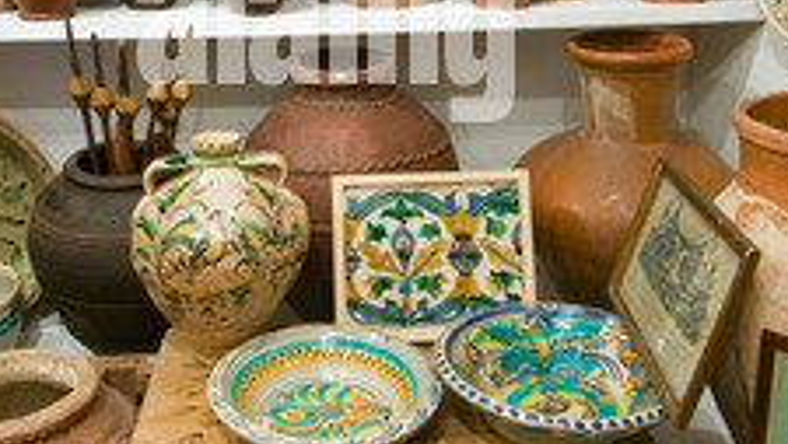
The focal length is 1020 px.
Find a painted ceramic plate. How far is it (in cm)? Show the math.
Pixel: (323, 393)
Edges: (208, 393), (439, 393)
Size in pixels = 439 - 208 = 231 px
Actual size ~ 35.0 cm
Depth = focal length * actual size / size in pixels = 1020 * 35.0 / 231 = 154.5 cm
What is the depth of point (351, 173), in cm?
175.5
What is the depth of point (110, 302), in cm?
175.8
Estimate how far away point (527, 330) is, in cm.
161.5
